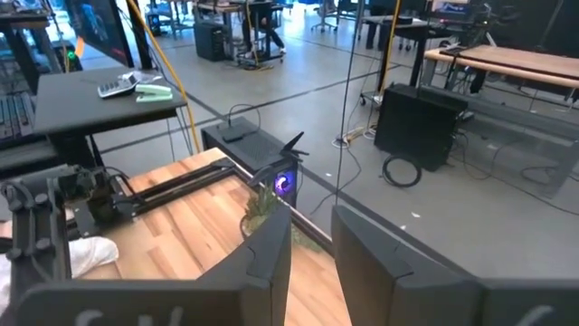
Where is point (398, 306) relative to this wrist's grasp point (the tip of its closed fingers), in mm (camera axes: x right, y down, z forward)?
(12, 10, -50)

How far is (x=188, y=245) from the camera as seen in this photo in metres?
0.693

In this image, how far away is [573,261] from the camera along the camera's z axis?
1.729 metres

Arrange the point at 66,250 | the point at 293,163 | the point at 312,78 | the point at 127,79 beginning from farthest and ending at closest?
1. the point at 312,78
2. the point at 293,163
3. the point at 127,79
4. the point at 66,250

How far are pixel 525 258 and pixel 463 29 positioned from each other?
84.80 inches

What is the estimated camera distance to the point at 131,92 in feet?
3.587

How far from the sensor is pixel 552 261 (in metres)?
1.727

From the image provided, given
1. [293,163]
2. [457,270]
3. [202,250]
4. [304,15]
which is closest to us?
[202,250]

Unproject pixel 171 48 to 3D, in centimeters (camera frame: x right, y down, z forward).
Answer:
(-229.0, -230.2, 578.0)

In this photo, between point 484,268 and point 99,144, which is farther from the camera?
point 99,144

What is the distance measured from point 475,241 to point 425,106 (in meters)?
1.081

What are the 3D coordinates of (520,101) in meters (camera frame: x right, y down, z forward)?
(2.511, -0.673, 3.111)

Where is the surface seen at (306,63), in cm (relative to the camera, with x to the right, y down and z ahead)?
(33.9, -176.6, 513.7)

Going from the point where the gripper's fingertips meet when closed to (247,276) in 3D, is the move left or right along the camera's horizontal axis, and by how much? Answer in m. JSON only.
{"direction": "left", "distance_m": 0.018}

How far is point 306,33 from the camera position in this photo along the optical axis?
640.0 centimetres

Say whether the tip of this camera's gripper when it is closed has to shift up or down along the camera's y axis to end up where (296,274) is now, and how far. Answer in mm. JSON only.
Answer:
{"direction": "down", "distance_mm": 221}

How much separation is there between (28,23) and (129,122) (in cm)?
299.4

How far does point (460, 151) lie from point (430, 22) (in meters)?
1.382

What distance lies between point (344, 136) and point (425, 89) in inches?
33.30

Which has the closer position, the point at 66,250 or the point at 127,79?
the point at 66,250

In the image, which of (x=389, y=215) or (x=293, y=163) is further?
(x=389, y=215)

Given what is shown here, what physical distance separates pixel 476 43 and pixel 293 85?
2.227m

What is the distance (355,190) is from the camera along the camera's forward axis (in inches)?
88.93

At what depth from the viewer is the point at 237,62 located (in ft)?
16.741

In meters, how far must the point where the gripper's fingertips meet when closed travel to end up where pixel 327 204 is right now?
2.053

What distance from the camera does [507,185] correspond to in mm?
2338

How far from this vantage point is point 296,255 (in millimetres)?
678
